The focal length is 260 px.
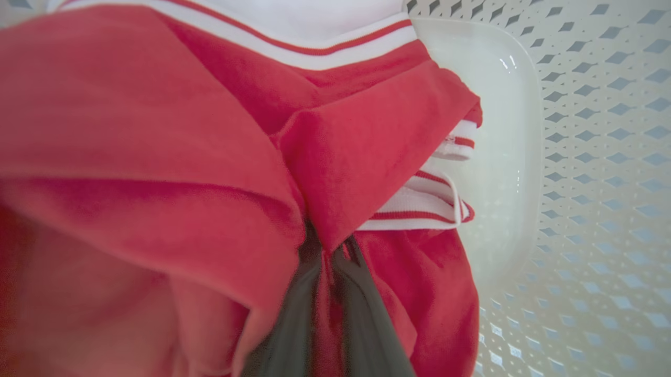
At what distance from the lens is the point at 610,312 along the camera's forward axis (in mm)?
120

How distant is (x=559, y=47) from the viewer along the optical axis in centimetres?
12.1

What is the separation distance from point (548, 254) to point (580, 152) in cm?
6.6

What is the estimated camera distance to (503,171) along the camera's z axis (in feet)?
0.554

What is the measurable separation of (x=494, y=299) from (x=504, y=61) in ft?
0.493

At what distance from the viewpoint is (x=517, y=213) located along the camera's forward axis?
0.559ft

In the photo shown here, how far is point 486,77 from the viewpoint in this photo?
0.161m

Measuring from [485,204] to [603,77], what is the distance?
0.304 ft

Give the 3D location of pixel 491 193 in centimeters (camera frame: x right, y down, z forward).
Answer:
(10.7, 0.8, 17.3)

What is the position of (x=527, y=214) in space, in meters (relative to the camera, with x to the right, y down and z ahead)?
(0.127, 0.021, 0.166)

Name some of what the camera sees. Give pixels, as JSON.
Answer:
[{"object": "red clothes", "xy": [157, 157]}]

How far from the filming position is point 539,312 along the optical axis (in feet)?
0.478

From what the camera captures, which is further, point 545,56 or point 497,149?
point 497,149

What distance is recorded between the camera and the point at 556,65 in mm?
127

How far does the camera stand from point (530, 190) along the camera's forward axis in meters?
0.162

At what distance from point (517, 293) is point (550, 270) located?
2.4 centimetres
